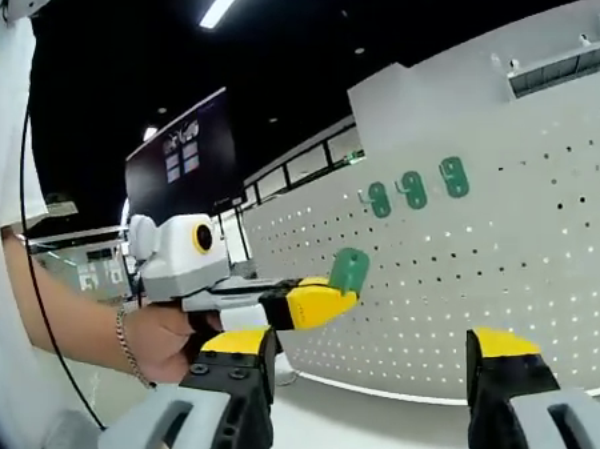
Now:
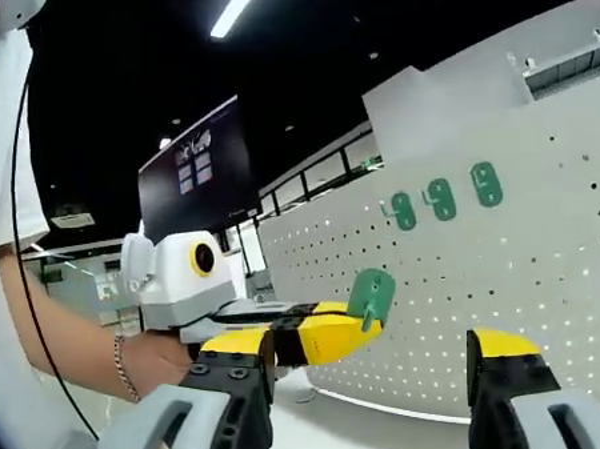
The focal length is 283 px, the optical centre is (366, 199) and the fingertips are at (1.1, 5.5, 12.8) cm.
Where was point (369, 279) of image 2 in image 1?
[347, 256]
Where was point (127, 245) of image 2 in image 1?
[135, 225]
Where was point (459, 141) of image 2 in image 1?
[435, 136]
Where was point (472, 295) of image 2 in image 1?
[441, 278]
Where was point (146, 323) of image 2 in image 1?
[146, 298]
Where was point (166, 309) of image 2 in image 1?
[170, 282]
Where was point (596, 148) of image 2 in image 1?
[559, 147]
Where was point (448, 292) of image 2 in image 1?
[419, 275]
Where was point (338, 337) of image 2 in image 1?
[320, 305]
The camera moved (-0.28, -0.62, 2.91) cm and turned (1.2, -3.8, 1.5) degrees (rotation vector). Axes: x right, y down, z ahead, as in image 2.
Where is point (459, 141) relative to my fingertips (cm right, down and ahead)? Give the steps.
In image 1: (435, 136)
Lens distortion: small
With the camera's turn undone = (435, 136) rotated by (-1.2, 3.8, -1.5) degrees = (453, 139)
Parallax in x = 453 − 459 = -6 px, too small to triangulate
Depth ≈ 27.5 cm
Right of the camera ≈ 9.6 cm
Down from the camera ≈ -5.9 cm
From the fingertips = (right, down, depth) − fingertips = (9.6, -5.9, 27.5) − (1.1, 5.5, 12.8) = (8.5, -11.4, 14.7) cm
Between the fingers? no
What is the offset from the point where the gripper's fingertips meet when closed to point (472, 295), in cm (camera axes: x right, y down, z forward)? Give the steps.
In image 1: (441, 278)
Lens distortion: too large to triangulate
Depth ≈ 27.9 cm
Right of the camera ≈ 11.6 cm
Down from the camera ≈ 10.4 cm
From the fingertips = (right, down, depth) − fingertips = (11.6, 10.4, 27.9) − (1.1, 5.5, 12.8) = (10.5, 4.9, 15.1) cm
Between the fingers? no
